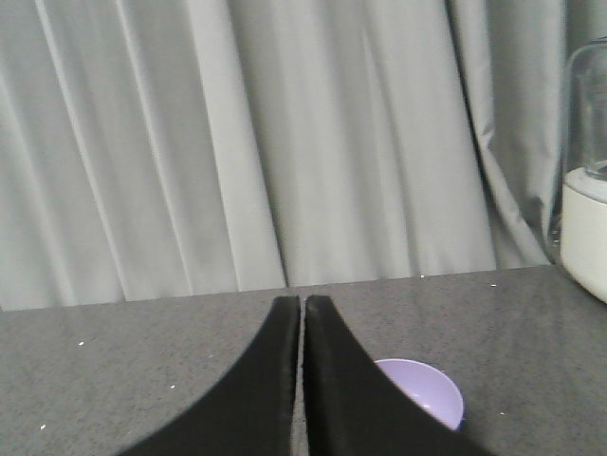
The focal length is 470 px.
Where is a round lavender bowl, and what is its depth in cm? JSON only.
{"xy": [422, 382], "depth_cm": 53.0}
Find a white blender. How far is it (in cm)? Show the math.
Pixel: (576, 246)
Endpoints: (583, 47), (583, 286)
Size in the image = 286 − 47 = 239 px
Actual size ≈ 34.9 cm
Depth = focal length × actual size ÷ size in the image = 470 × 34.9 ÷ 239 = 68.6 cm
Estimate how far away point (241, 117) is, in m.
0.777
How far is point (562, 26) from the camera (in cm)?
69.7
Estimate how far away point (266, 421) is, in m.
0.066
